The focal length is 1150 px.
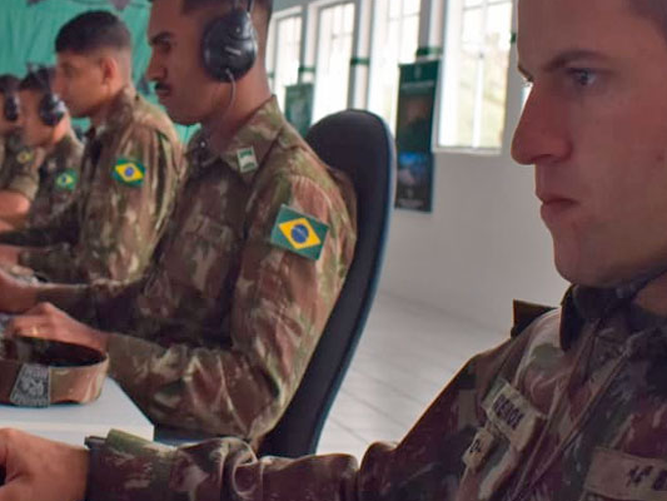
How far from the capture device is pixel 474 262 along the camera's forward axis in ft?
22.8

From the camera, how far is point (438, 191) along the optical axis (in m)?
7.43

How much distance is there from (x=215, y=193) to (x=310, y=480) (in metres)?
0.96

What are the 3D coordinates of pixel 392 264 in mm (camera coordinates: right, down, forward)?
(396, 95, 8090)

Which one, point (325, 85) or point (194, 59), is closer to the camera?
point (194, 59)

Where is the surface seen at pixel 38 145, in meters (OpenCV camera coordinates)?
(-1.29, -0.46, 4.91)

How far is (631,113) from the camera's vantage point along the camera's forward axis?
83 cm

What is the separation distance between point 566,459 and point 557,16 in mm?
318

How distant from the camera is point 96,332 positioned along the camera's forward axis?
5.73 ft

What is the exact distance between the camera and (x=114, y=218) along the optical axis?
2.95 metres

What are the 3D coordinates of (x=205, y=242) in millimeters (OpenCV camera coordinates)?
(-222, -14, 1984)

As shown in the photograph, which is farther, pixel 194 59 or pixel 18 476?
pixel 194 59

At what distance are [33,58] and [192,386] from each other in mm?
8552

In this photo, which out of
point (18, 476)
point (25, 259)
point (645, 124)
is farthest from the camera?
point (25, 259)

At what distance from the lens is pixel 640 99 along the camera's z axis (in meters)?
0.83

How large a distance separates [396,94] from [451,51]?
846mm

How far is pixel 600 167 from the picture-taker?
83cm

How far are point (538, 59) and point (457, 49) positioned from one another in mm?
6589

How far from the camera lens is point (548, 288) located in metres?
6.12

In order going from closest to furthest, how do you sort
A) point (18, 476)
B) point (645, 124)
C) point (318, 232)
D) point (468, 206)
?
point (645, 124), point (18, 476), point (318, 232), point (468, 206)

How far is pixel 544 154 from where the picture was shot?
0.85 metres

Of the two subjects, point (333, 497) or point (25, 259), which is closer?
point (333, 497)

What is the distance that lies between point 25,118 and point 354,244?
3296 mm
